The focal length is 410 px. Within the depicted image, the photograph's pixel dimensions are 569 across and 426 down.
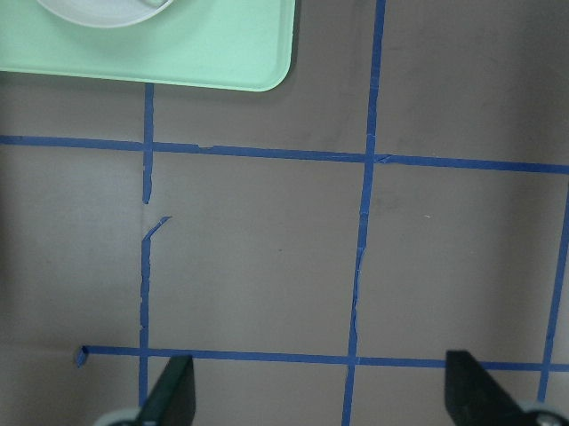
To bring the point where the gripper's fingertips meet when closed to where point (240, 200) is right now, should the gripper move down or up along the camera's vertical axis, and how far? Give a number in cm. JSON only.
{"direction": "up", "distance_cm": 7.4}

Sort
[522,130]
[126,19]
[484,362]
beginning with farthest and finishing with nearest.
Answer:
1. [484,362]
2. [522,130]
3. [126,19]

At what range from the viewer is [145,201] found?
461 millimetres

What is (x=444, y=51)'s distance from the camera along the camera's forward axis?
1.471 ft

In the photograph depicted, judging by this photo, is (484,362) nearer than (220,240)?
No

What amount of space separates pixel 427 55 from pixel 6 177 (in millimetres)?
479

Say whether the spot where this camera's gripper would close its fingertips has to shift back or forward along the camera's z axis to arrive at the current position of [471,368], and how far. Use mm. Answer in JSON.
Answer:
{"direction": "back", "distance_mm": 31}

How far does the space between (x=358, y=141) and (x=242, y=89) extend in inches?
5.46

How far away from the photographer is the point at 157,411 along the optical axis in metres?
0.11

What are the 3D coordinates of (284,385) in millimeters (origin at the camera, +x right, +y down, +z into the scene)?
(-2, 206, 495)

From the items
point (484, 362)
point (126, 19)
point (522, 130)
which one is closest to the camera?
point (126, 19)

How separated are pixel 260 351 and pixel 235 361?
0.03 meters

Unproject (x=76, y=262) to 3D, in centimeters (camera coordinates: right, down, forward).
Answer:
(-23.7, 5.4, 46.7)

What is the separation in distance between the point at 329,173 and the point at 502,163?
0.20m

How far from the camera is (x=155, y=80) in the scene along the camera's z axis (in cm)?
43.6

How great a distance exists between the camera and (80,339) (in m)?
0.48

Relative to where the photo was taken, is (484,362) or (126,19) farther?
(484,362)

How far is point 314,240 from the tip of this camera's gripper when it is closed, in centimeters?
31.4

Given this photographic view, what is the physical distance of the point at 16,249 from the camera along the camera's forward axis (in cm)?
46.3

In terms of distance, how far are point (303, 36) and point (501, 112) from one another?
0.23m

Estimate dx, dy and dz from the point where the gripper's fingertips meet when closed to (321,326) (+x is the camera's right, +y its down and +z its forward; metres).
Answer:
(0.030, 0.074, 0.326)

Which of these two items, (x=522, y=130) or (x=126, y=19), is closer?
(x=126, y=19)

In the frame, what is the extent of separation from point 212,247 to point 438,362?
0.30 meters

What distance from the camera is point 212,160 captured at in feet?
1.50

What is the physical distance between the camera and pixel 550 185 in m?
0.47

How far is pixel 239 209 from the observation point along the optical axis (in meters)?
0.47

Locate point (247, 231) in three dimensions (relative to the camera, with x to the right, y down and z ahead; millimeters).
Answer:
(-43, 19, 469)
